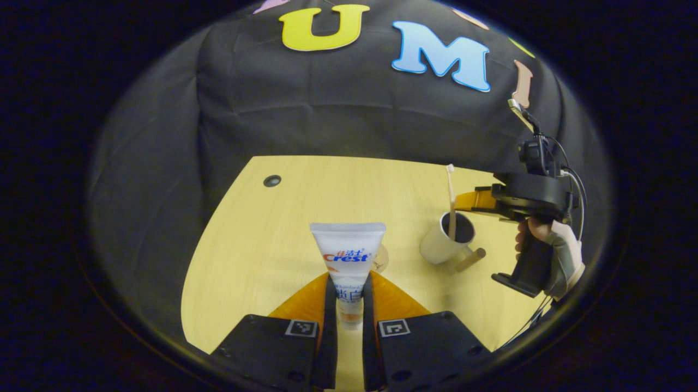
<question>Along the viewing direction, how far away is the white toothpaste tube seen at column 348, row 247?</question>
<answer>About 0.092 m.</answer>
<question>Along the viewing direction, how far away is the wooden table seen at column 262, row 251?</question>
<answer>About 0.354 m.</answer>
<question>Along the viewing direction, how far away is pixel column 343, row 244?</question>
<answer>About 0.091 m.</answer>
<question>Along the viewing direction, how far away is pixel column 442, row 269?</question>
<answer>About 0.327 m.</answer>
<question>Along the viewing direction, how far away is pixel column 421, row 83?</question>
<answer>About 0.428 m.</answer>
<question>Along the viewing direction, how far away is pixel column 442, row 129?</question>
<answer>About 0.549 m.</answer>
